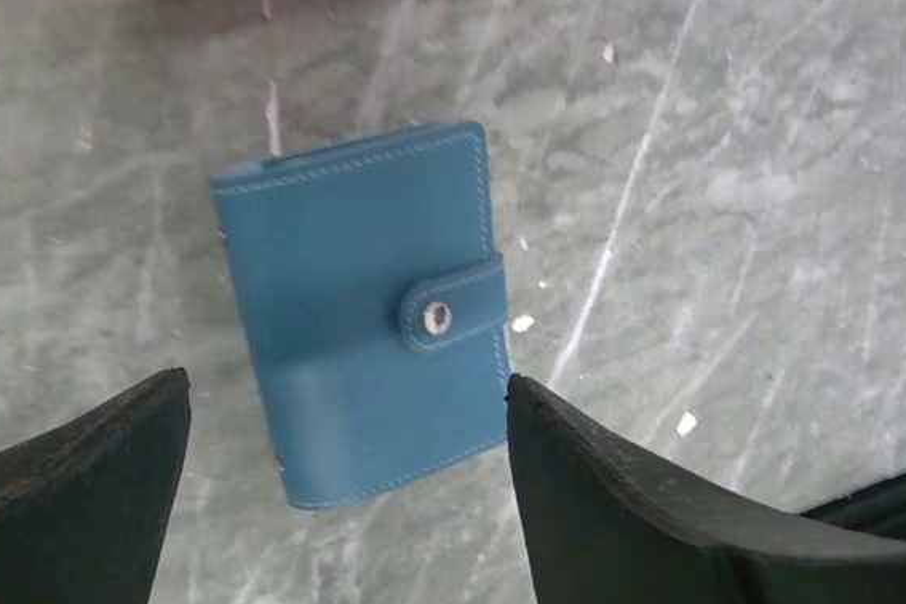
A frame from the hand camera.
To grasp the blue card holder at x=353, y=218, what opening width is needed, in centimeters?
The estimated width of the blue card holder at x=353, y=218 is 7.8 cm.
